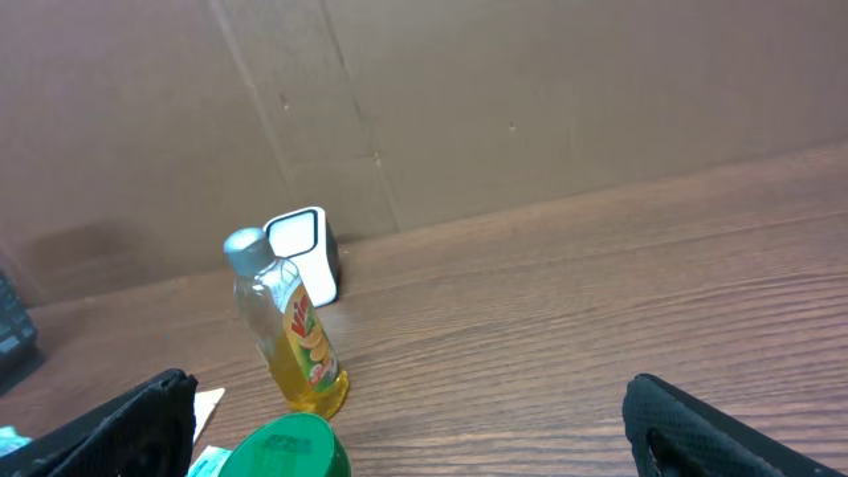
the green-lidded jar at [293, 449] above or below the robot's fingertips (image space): below
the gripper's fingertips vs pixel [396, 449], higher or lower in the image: higher
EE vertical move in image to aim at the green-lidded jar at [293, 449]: down
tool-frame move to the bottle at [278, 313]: left by 10 cm, down by 11 cm, forward by 19 cm
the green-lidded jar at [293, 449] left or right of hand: left
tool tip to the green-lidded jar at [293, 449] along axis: 9 cm
